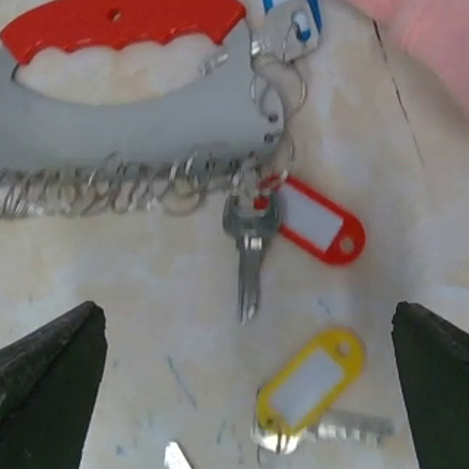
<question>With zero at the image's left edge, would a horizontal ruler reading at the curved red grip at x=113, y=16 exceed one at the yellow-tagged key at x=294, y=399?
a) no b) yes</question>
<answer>a</answer>
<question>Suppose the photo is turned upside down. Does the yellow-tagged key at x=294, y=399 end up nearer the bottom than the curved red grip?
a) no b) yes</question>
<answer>a</answer>
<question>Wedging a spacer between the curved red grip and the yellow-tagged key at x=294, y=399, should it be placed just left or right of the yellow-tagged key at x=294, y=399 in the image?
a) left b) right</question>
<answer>a</answer>
